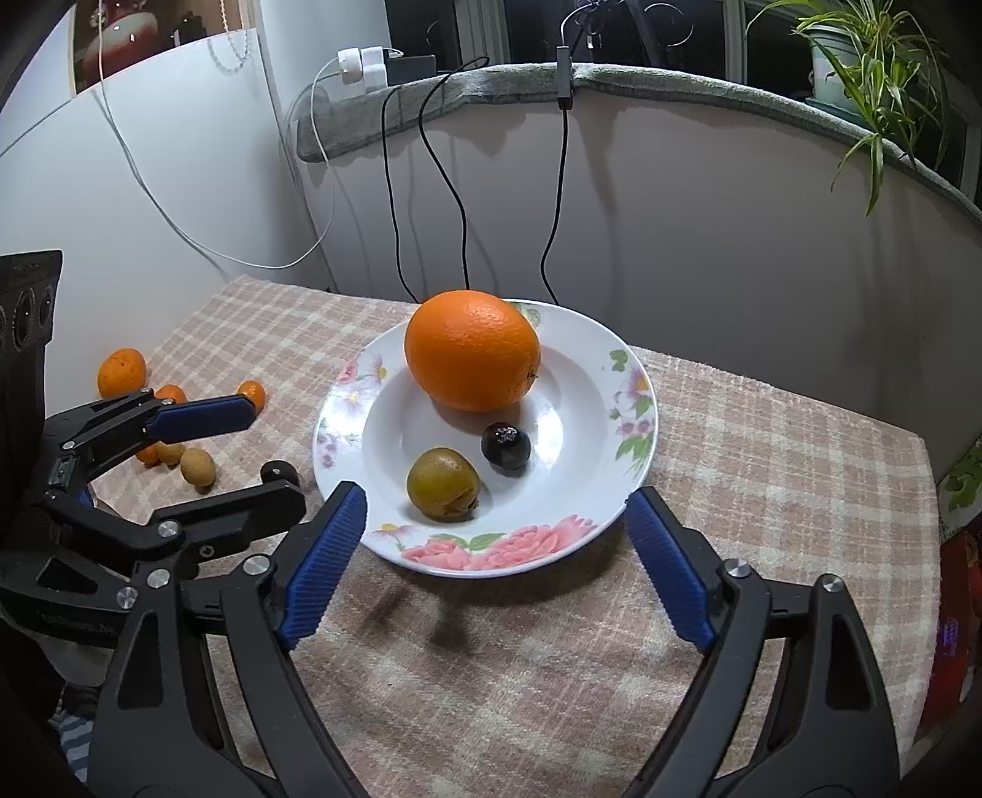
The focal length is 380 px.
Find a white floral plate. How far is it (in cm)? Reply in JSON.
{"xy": [510, 553], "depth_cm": 13.7}
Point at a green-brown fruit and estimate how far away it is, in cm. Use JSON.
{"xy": [442, 485], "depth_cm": 15.8}
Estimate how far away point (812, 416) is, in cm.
18.7
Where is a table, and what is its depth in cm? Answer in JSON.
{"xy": [768, 467], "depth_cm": 17.1}
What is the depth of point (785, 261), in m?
0.284
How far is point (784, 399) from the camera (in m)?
0.202
